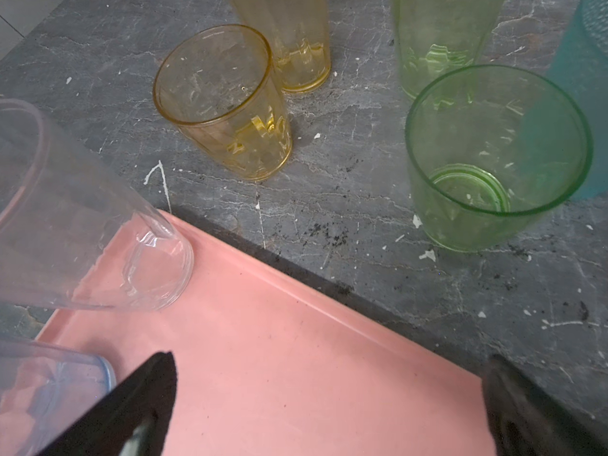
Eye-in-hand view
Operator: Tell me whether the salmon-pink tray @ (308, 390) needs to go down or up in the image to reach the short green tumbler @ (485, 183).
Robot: up
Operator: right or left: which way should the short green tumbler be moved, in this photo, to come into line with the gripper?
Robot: left
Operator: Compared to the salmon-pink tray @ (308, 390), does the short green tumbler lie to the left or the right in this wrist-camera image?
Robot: right
